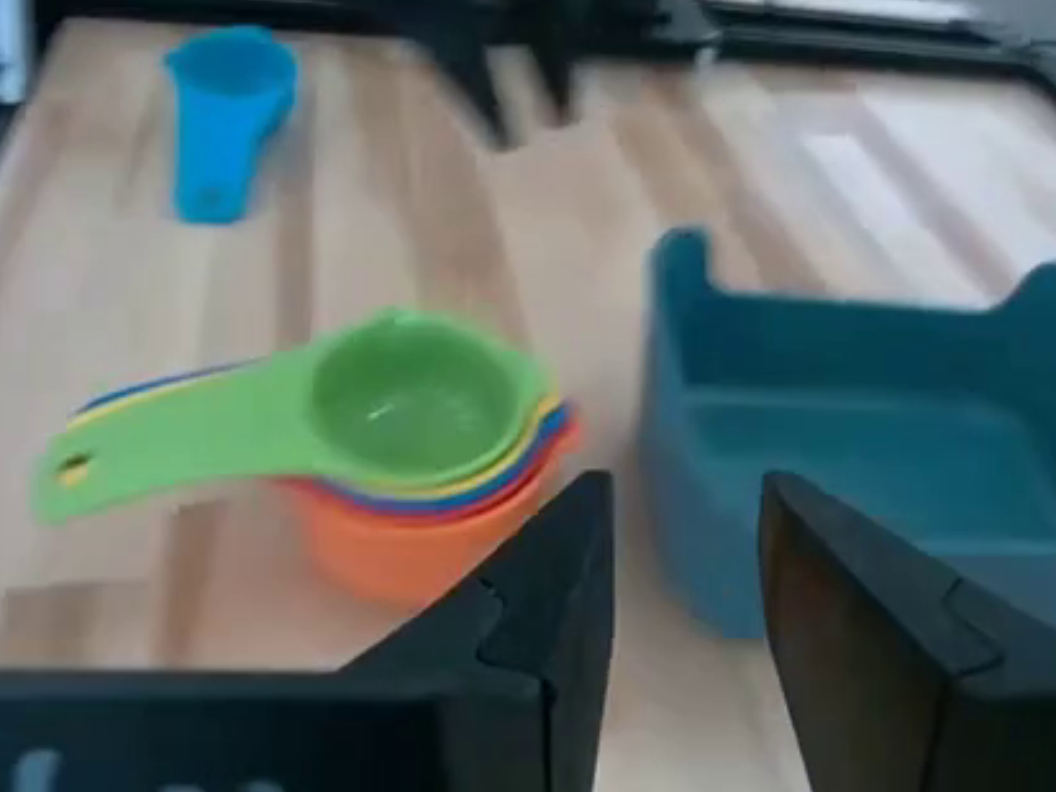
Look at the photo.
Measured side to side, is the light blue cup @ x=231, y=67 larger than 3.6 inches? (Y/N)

N.

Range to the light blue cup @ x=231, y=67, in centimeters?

43.6 centimeters.

